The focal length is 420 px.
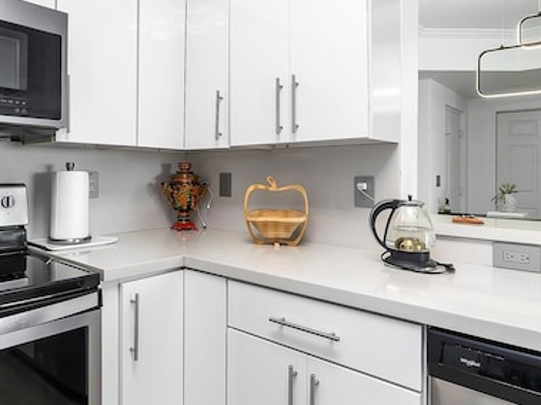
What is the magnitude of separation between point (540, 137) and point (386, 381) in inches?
245

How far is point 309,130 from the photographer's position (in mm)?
1594

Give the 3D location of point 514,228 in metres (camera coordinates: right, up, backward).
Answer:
(0.81, -0.08, -1.60)

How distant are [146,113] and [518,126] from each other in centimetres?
608

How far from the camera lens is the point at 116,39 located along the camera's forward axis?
5.25ft

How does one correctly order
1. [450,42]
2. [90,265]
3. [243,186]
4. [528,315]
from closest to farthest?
1. [528,315]
2. [90,265]
3. [243,186]
4. [450,42]

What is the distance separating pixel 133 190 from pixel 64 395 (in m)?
1.09

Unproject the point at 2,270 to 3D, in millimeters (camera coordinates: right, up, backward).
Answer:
(-832, -212, -1195)

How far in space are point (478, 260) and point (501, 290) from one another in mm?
364

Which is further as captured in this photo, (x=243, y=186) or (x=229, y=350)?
(x=243, y=186)

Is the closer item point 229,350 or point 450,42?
point 229,350

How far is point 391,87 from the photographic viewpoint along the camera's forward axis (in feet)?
5.36

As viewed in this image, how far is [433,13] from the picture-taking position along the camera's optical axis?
4.18 metres

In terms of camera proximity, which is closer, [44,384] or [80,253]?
[44,384]

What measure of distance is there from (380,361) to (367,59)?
3.11 feet

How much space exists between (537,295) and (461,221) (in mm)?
556

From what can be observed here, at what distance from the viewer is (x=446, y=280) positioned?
53.8 inches

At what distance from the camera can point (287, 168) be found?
2021 millimetres

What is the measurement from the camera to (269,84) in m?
1.68

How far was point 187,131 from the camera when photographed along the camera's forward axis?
1.94m

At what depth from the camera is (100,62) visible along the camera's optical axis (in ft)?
5.08

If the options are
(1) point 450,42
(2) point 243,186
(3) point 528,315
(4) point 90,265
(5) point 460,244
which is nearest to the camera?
(3) point 528,315

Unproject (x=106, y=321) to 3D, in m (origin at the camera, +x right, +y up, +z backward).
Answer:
(-0.51, -0.37, -1.26)
